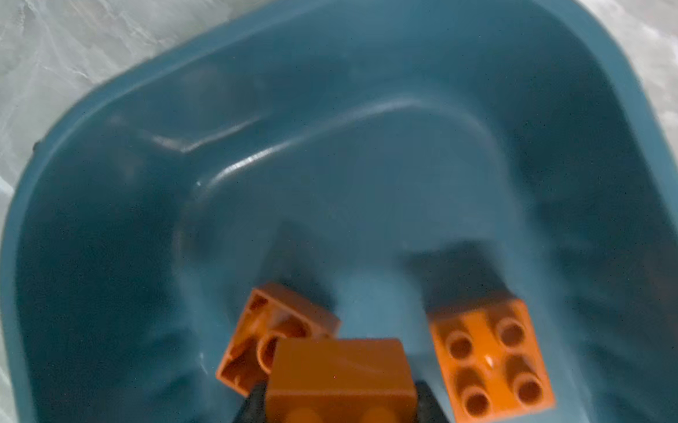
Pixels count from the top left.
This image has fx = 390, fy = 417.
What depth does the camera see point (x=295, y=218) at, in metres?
0.154m
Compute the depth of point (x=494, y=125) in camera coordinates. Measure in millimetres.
137mm
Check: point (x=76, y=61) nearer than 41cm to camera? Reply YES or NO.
YES
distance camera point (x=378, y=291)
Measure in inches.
5.9in
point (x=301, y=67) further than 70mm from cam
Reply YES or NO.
YES
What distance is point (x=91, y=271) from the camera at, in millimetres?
126mm
